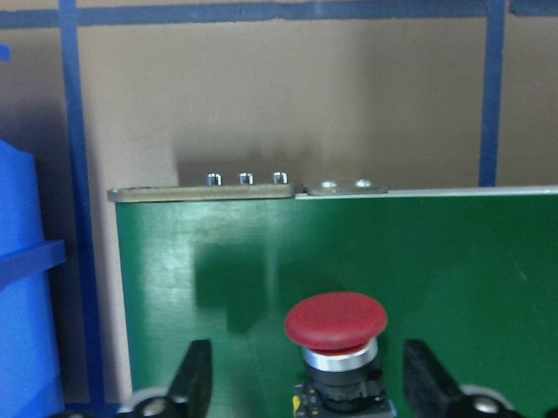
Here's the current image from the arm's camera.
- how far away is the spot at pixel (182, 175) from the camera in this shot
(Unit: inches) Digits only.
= 9.4
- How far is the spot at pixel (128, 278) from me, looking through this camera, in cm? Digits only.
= 17.8
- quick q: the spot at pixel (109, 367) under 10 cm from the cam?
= No.
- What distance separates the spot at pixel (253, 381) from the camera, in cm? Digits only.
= 18.4
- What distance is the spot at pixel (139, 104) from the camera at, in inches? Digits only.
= 9.3
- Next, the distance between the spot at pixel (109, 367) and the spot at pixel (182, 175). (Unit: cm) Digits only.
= 13.2
